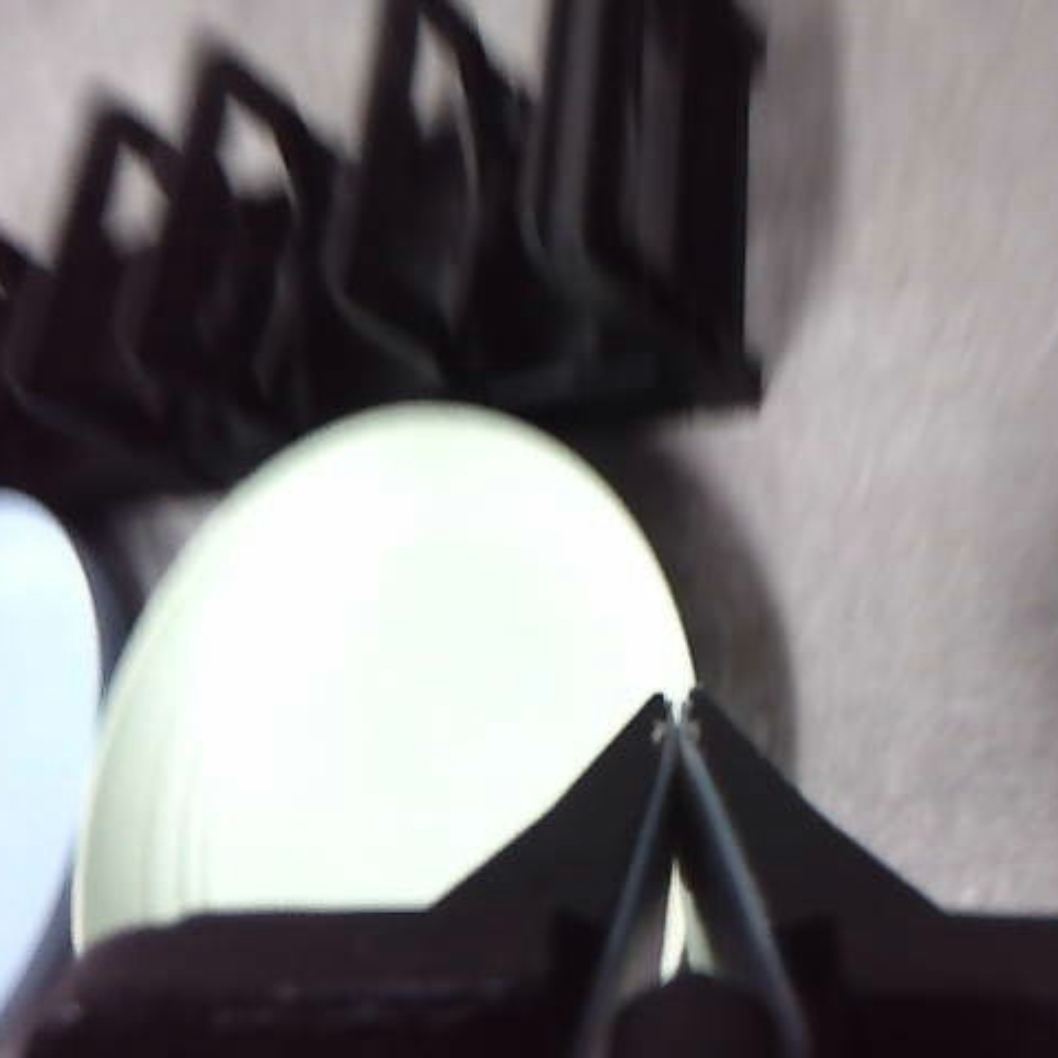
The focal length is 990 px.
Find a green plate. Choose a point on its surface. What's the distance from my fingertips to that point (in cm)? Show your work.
Where the fingertips would meet: pixel (677, 717), depth ≈ 13.4 cm
Green plate: pixel (375, 662), depth ≈ 28.1 cm
Ahead = object depth - fingertip depth = 28.1 - 13.4 = 14.7 cm
Right of the fingertips ≈ -8.5 cm
Down from the fingertips ≈ 1.3 cm
Total distance = √(ahead² + right² + down²) = √(14.7² + (-8.5)² + 1.3²) = 17.0 cm
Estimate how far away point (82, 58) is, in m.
0.513
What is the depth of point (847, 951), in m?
0.056
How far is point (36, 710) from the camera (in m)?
0.357
